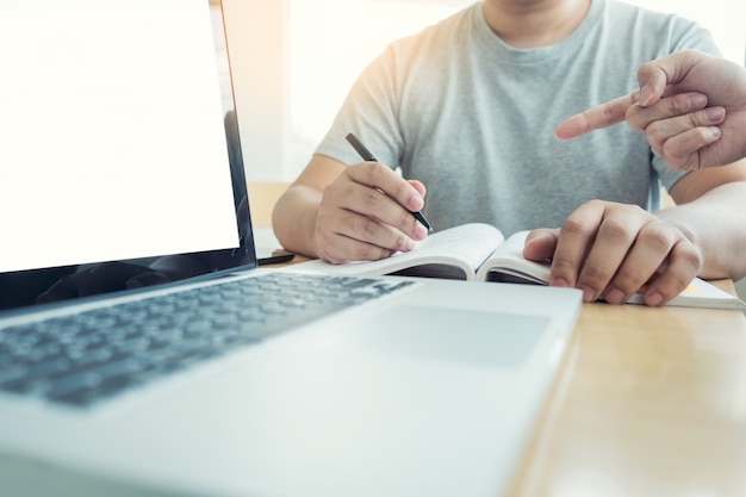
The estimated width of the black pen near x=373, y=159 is 1 cm.
